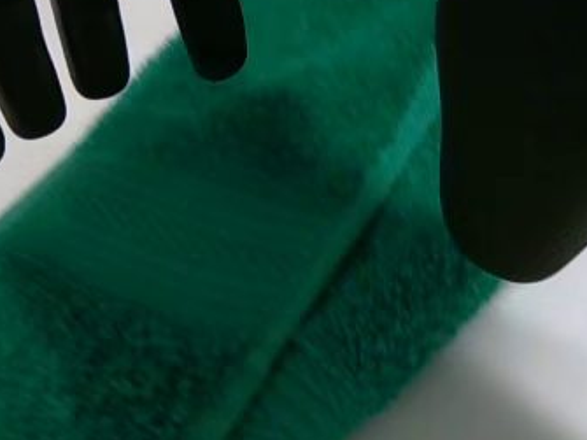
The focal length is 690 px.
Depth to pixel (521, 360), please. About 0.164m
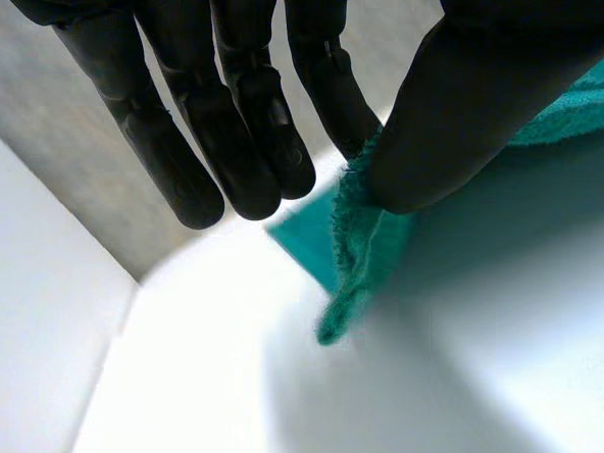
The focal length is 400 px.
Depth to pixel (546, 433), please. About 0.162m
